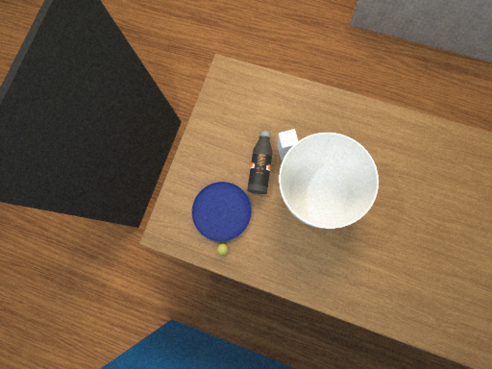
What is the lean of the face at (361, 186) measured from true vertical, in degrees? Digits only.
12
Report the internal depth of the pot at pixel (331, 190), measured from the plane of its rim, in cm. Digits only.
15.0
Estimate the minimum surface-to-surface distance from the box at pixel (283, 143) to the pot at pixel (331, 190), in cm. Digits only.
0.8
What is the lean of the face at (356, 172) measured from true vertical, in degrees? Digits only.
13
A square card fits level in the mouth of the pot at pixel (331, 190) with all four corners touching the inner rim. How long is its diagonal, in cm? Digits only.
20.5
